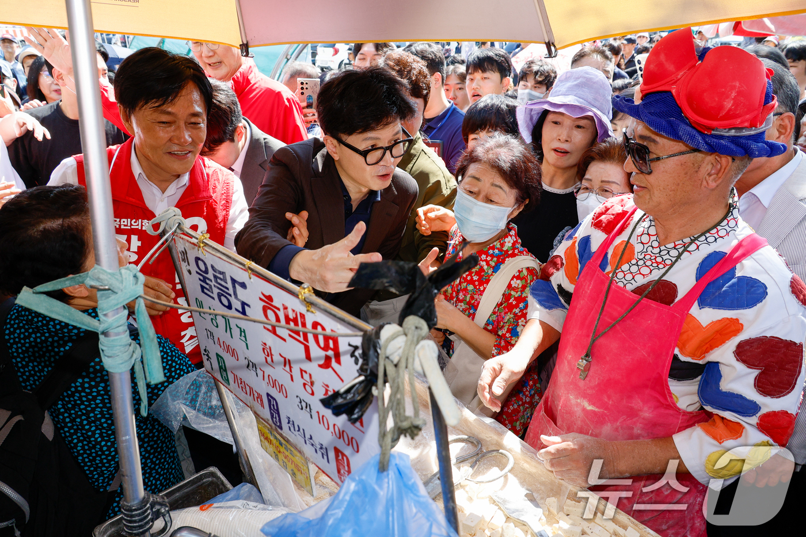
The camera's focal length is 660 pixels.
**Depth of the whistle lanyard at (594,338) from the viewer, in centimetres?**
approx. 118.4 cm

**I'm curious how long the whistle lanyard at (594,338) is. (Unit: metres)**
approx. 0.401 m

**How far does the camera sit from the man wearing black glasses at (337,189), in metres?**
approx. 1.465 m

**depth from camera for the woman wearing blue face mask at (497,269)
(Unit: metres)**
approx. 1.491 m

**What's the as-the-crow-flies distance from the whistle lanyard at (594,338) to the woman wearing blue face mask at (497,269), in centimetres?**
approx. 35.6 cm

